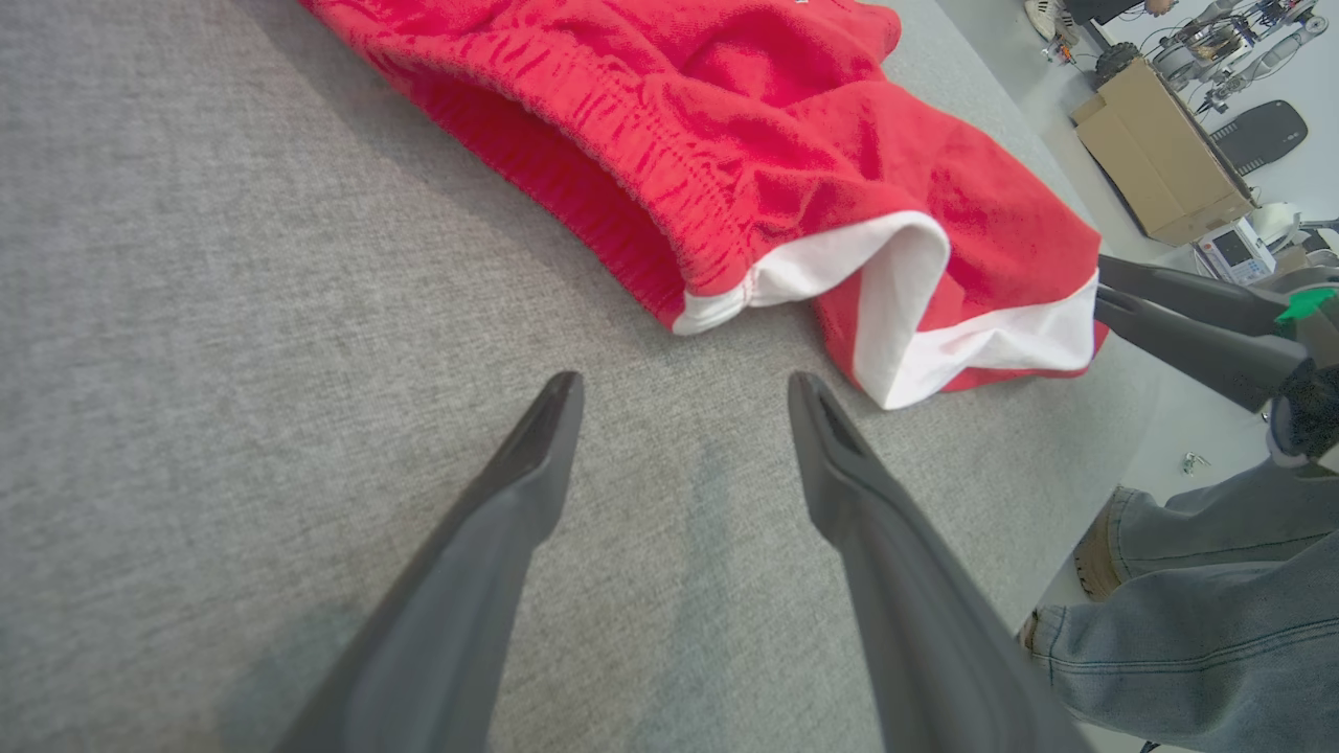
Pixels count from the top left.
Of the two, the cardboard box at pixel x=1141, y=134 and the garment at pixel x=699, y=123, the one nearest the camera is the garment.
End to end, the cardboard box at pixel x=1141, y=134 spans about 0.677 m.
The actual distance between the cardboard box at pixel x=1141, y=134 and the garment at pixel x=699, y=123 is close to 2.576 m.
